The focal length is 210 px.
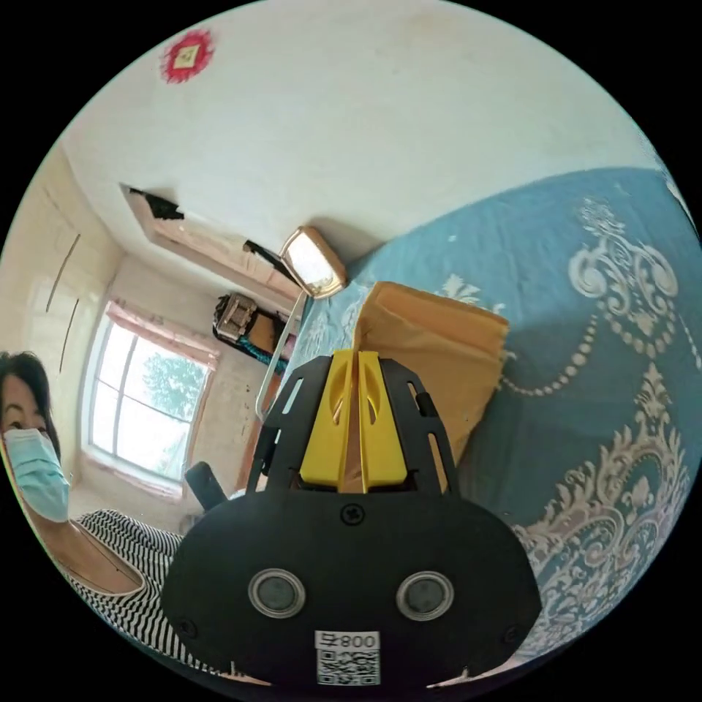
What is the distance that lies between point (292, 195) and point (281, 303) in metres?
1.72

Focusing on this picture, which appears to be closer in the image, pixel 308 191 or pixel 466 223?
pixel 466 223

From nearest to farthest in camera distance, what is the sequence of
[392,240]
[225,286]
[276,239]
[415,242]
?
[415,242], [392,240], [276,239], [225,286]

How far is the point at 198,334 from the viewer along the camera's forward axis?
2.71 metres

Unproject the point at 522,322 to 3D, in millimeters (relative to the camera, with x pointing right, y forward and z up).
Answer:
(309, 300, 67)

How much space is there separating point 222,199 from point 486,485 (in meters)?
1.47

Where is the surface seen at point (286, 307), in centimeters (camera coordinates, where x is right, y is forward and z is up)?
(-81.7, 233.5, 61.0)

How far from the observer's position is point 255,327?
8.312 feet

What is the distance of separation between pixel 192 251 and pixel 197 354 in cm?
168.2

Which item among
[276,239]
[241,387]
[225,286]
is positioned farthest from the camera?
[241,387]

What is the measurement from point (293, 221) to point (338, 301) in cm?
47.1

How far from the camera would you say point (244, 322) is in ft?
7.67

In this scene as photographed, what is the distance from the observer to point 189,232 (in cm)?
126.0

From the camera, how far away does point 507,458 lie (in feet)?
0.80

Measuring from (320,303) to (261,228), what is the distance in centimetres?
57.8

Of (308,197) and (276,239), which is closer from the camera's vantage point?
(308,197)

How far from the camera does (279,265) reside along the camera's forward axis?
130.9cm

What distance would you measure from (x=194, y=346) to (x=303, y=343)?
2.67 metres

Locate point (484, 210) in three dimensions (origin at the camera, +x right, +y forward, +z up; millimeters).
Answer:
(367, 422, 416)

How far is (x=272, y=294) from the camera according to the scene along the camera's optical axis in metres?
2.23

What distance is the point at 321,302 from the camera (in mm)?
1210

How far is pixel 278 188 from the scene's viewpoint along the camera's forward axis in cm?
65.6
